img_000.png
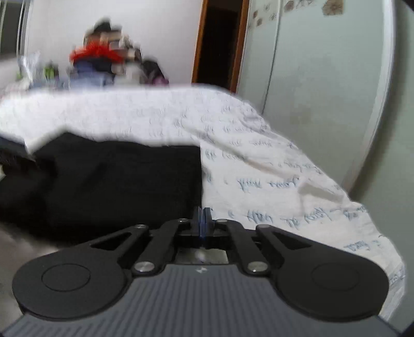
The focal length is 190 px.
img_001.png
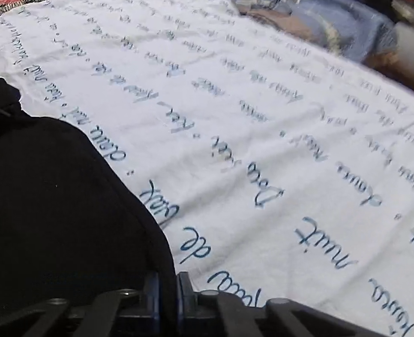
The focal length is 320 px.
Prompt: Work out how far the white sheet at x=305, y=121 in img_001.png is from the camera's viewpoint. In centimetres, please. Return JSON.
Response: {"value_cm": 29.5}

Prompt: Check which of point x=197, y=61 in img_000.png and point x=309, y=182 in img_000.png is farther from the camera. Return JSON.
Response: {"value": "point x=197, y=61 in img_000.png"}

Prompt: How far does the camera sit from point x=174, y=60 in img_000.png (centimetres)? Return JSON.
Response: {"value_cm": 254.2}

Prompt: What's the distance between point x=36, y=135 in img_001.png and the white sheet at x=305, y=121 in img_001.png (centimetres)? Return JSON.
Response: {"value_cm": 23.5}

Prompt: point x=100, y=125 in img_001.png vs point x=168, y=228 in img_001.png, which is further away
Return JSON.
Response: {"value": "point x=100, y=125 in img_001.png"}

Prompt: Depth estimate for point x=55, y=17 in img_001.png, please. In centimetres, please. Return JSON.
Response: {"value_cm": 53.7}

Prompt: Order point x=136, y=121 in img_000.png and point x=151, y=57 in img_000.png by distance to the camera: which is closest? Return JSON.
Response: {"value": "point x=136, y=121 in img_000.png"}

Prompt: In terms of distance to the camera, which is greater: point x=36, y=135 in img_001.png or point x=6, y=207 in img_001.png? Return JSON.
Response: {"value": "point x=36, y=135 in img_001.png"}

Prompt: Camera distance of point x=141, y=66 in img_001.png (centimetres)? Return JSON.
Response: {"value_cm": 35.7}

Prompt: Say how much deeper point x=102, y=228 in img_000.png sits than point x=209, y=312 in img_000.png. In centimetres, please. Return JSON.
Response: {"value_cm": 7.7}

